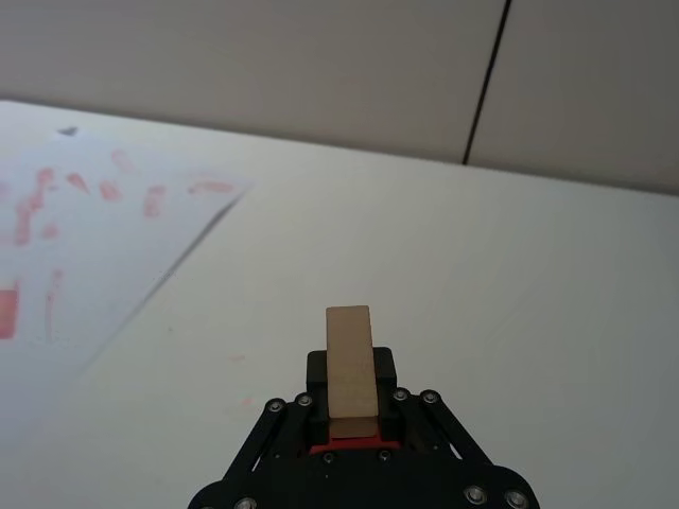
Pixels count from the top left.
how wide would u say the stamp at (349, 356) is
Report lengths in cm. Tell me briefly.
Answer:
Measured across, the stamp at (349, 356) comes to 1.7 cm.
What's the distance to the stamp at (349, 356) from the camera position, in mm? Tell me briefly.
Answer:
In camera coordinates, the stamp at (349, 356) has a depth of 156 mm.
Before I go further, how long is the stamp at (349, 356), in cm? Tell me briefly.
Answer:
The overall length of the stamp at (349, 356) works out to 4.8 cm.
